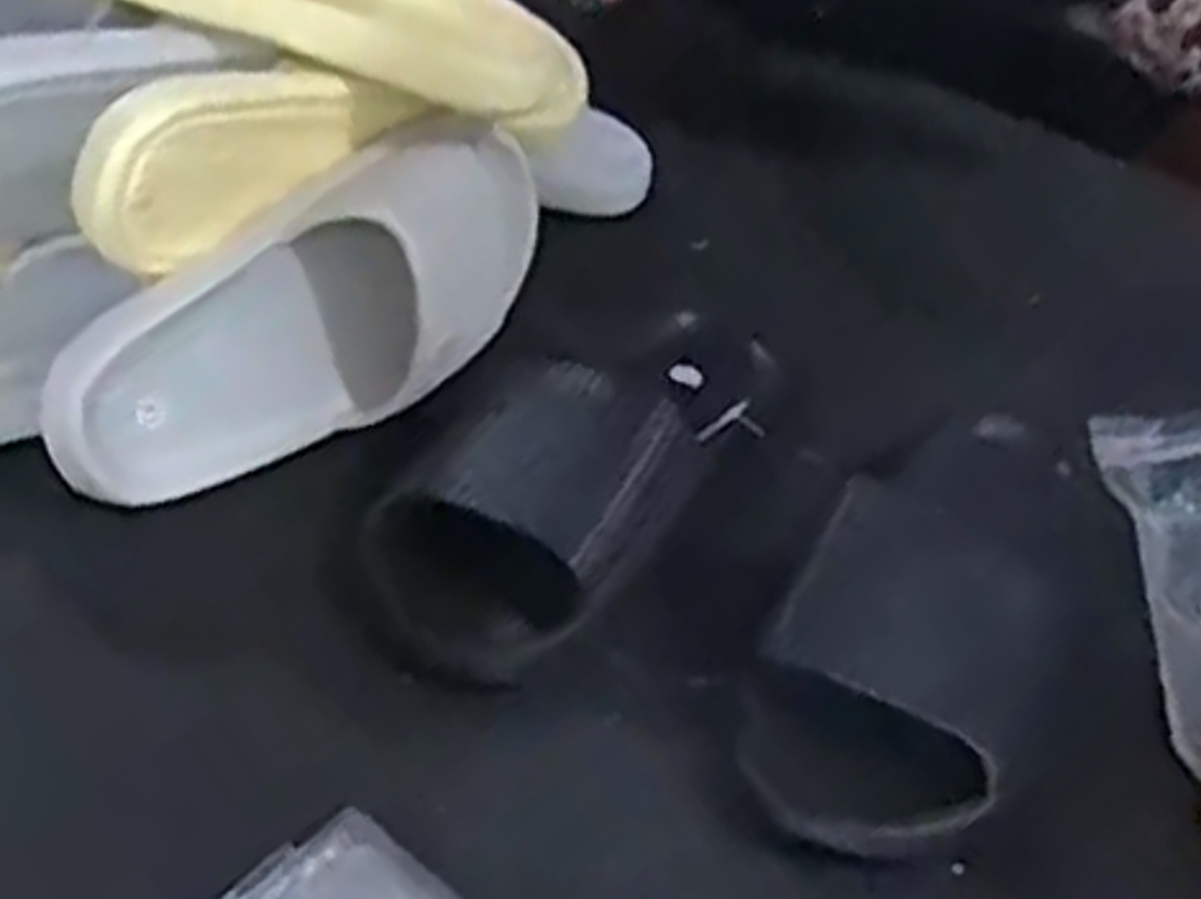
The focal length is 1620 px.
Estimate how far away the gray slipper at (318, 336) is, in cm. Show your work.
Edge pixels: (61, 479), (533, 183)
Physical size parallel to the image plane ≈ 23.8 cm
Size in pixels = √((533 - 61)² + (479 - 183)²) = 557 px
Distance from the camera = focal length × physical size / size in pixels = 1620 × 23.8 / 557 = 69.2 cm
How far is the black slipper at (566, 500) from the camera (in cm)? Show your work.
Edge pixels: (399, 647), (723, 325)
Physical size parallel to the image plane ≈ 19.3 cm
Size in pixels = √((723 - 399)² + (647 - 325)²) = 457 px
Distance from the camera = focal length × physical size / size in pixels = 1620 × 19.3 / 457 = 68.4 cm
